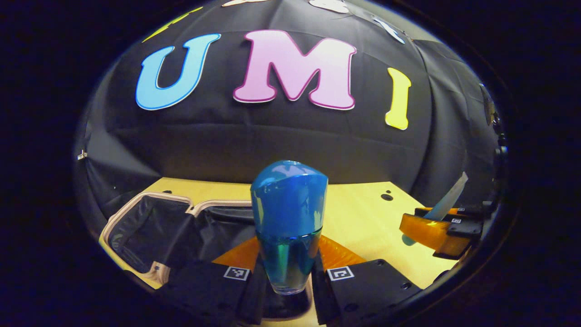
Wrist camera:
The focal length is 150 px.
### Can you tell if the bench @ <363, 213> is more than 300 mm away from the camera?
Yep

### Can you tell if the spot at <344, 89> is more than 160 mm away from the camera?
Yep

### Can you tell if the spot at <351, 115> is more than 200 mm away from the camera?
Yep

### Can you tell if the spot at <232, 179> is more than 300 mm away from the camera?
Yep

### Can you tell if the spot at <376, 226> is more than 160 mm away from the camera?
Yep

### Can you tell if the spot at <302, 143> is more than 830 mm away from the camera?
Nope

